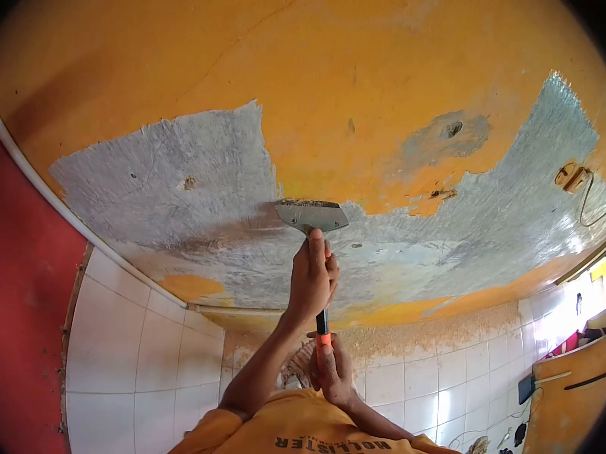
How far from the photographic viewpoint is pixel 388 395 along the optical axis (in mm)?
1215

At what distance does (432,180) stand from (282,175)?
0.689 feet

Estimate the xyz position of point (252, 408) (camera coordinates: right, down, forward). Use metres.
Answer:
(-0.086, 0.321, 0.312)

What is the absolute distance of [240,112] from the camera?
210 mm

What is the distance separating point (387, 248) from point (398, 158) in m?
0.250

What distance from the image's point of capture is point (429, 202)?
0.332 meters

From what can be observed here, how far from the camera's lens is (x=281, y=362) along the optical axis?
1.061ft

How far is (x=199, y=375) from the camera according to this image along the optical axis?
0.973 metres

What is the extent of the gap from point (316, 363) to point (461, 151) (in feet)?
1.289

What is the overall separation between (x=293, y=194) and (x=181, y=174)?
0.159 metres

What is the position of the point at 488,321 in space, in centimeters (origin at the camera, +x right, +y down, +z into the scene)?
(168.1, 81.8, 146.0)

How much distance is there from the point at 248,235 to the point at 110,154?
10.93 inches

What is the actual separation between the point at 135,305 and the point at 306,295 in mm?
630

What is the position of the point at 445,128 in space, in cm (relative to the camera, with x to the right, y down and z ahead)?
(16.5, -11.4, 21.5)

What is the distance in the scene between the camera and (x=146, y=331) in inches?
23.59

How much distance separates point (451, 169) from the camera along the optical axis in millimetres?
268

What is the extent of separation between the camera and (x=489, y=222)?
37.9 cm

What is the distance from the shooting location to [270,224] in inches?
15.33
